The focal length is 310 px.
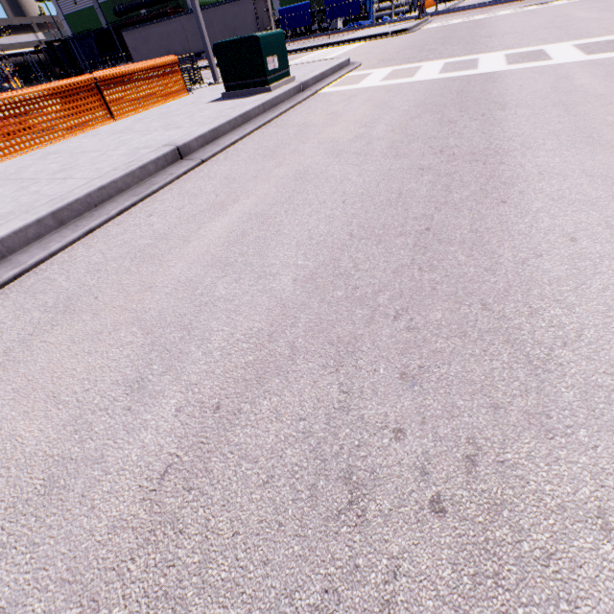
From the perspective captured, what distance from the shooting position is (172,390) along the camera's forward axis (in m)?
1.67

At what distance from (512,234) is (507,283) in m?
0.58

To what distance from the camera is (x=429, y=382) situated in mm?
1463

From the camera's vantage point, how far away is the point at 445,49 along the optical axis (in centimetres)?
1052

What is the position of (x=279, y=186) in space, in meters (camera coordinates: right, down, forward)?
(-0.32, -1.42, 3.61)

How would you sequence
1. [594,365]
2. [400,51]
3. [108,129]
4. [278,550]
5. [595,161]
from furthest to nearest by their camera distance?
[400,51], [108,129], [595,161], [594,365], [278,550]

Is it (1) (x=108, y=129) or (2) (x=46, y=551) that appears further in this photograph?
(1) (x=108, y=129)

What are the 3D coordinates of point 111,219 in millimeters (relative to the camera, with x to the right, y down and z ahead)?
(-2323, -1044, 3652)

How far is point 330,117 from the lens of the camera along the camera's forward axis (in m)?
5.79

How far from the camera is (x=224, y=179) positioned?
410cm

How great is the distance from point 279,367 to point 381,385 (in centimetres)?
54

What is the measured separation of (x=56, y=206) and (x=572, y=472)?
15.7 feet

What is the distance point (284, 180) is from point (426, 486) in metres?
3.47

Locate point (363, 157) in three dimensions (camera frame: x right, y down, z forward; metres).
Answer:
(0.71, -1.89, 3.89)

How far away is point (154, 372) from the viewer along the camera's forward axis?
5.84 feet

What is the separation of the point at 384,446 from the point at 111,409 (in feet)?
4.63

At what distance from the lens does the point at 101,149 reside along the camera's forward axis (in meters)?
5.64

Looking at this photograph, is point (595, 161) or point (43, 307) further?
point (595, 161)

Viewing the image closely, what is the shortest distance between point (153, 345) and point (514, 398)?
6.50ft

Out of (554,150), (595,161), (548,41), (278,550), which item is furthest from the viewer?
(548,41)

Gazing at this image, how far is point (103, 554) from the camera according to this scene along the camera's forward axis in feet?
3.79

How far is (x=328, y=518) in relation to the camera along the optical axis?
1126 mm

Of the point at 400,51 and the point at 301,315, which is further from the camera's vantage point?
the point at 400,51
